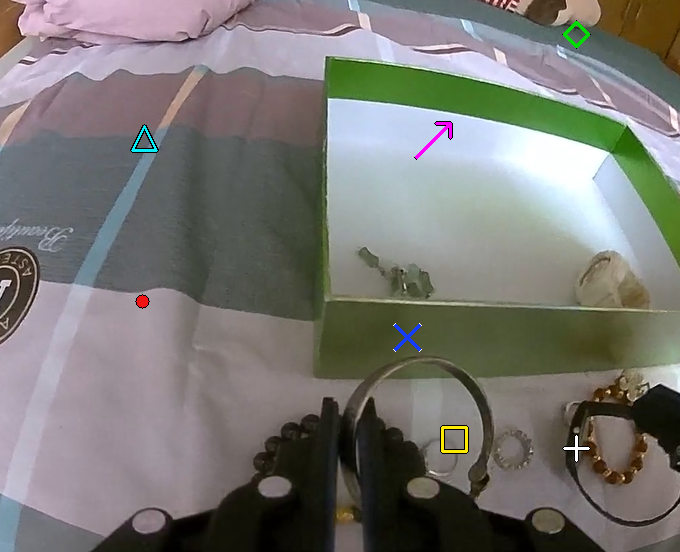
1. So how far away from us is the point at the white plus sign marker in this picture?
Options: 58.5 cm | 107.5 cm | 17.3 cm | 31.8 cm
17.3 cm
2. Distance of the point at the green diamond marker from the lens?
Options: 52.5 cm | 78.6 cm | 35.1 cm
78.6 cm
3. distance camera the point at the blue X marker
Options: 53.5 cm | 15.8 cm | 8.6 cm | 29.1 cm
15.8 cm
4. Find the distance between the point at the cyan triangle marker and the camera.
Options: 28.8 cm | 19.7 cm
28.8 cm
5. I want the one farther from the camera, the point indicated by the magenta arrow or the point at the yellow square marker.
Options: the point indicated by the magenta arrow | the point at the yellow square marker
the point indicated by the magenta arrow
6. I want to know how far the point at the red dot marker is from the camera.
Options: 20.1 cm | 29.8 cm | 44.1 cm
20.1 cm
